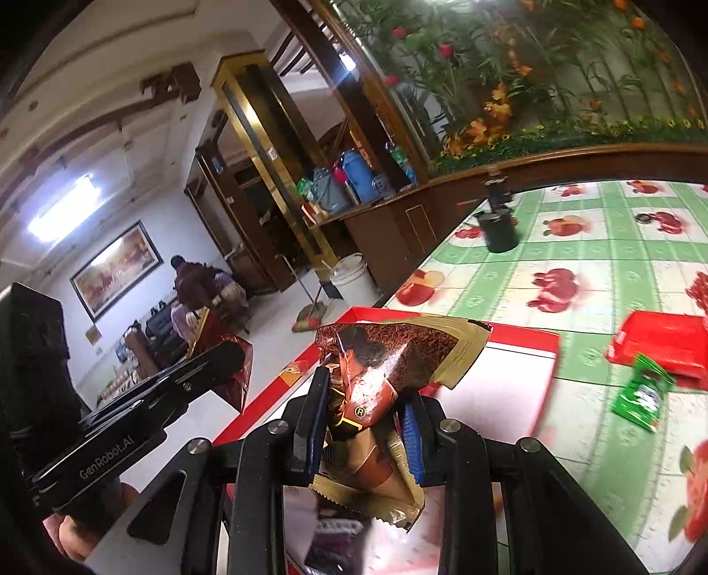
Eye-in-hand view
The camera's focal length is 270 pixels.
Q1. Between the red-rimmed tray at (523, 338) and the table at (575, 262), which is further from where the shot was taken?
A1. table

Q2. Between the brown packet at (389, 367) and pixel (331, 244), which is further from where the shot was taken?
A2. pixel (331, 244)

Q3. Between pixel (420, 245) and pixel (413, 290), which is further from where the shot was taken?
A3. pixel (420, 245)

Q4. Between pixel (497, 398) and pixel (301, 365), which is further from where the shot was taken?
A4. pixel (301, 365)

